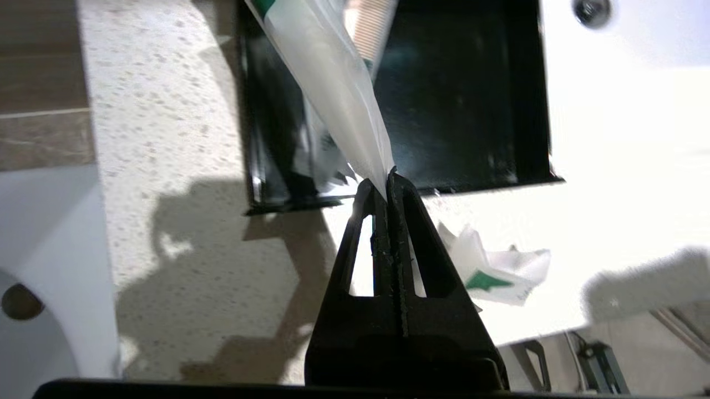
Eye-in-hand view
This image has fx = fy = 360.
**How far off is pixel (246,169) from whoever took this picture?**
25.7 cm

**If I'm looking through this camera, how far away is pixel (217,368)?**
24.8 cm

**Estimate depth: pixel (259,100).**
25.3 cm

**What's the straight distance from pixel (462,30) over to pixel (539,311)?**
22.9 cm

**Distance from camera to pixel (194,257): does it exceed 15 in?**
nope

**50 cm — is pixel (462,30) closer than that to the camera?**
yep

